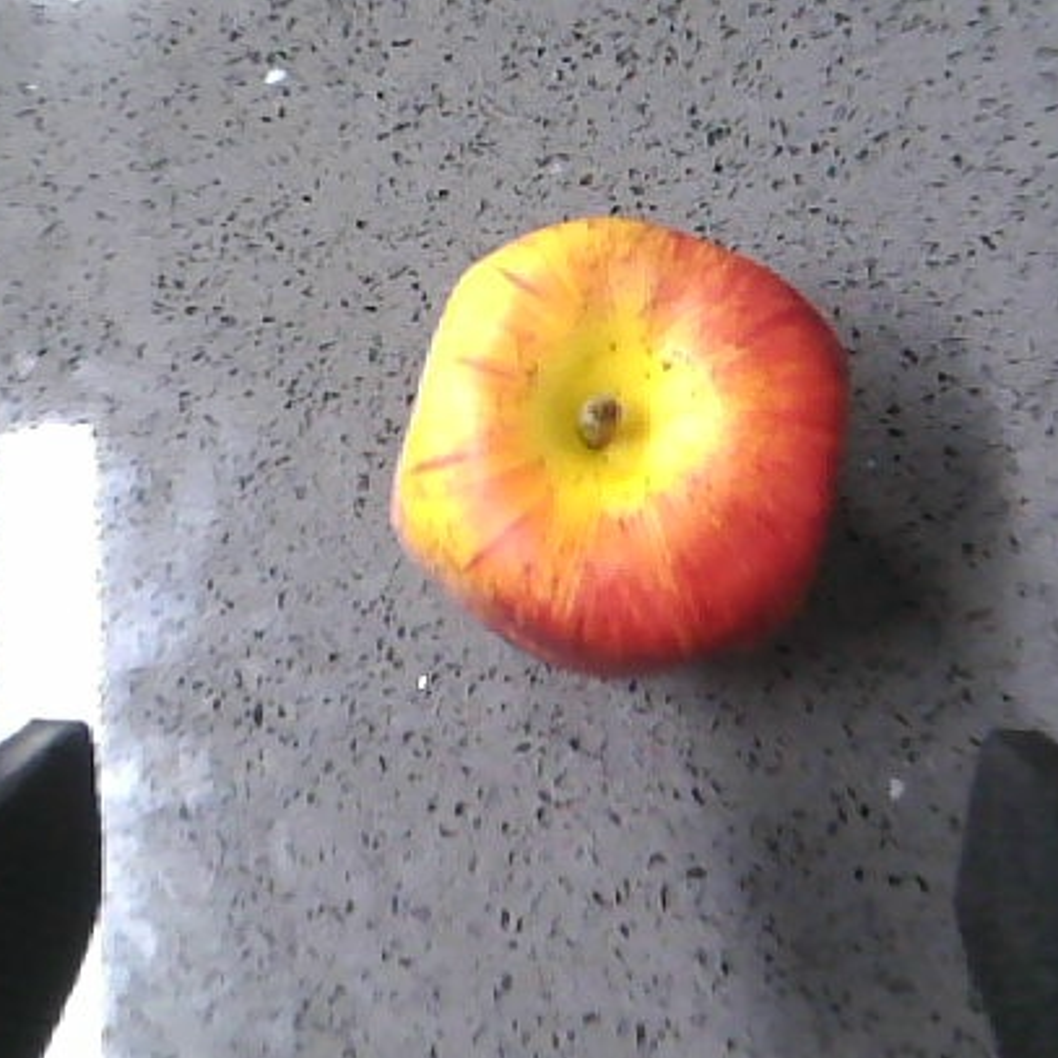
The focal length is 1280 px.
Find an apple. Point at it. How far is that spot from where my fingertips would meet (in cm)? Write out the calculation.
Where the fingertips would meet: pixel (543, 815), depth ≈ 12.0 cm
Apple: pixel (617, 471), depth ≈ 17.7 cm
Forward = object depth − fingertip depth = 17.7 − 12.0 = 5.7 cm
Right of the fingertips ≈ 1.0 cm
Down from the fingertips ≈ -3.3 cm
Straight-line distance = √(forward² + right² + down²) = √(5.7² + 1.0² + (-3.3)²) = 6.7 cm
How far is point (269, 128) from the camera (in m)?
0.267
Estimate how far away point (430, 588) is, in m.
0.243
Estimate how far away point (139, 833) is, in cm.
23.8
